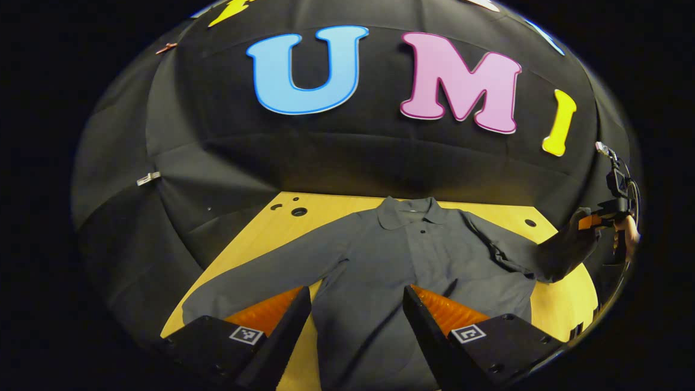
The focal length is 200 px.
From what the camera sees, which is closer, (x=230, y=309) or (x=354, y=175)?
(x=230, y=309)

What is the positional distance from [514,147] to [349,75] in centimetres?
53.3

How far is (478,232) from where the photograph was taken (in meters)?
0.460

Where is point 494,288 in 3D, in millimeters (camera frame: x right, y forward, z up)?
(291, 254, -206)

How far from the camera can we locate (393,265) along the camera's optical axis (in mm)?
385

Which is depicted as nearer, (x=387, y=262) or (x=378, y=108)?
(x=387, y=262)

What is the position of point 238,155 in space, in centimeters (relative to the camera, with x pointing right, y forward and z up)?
(-40.0, 61.0, 17.2)

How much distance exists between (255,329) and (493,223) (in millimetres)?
664

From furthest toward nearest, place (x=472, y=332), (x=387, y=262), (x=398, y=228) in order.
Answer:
(x=398, y=228)
(x=387, y=262)
(x=472, y=332)

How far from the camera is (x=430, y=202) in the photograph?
0.606 metres

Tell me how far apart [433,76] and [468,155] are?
28.2cm

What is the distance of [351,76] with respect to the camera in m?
0.402

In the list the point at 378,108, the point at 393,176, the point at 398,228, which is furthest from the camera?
the point at 393,176

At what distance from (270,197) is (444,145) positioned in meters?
0.671

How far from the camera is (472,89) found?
348mm

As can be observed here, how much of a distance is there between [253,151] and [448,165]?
25.39 inches

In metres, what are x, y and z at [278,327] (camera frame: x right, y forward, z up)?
(-0.040, 0.079, -0.084)

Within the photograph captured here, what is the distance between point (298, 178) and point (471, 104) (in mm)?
615

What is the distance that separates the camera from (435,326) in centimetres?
7.5

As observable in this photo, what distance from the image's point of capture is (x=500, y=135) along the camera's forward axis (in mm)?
402

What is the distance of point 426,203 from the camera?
1.995ft

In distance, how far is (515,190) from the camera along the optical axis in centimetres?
52.2

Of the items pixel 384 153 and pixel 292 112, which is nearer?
pixel 292 112
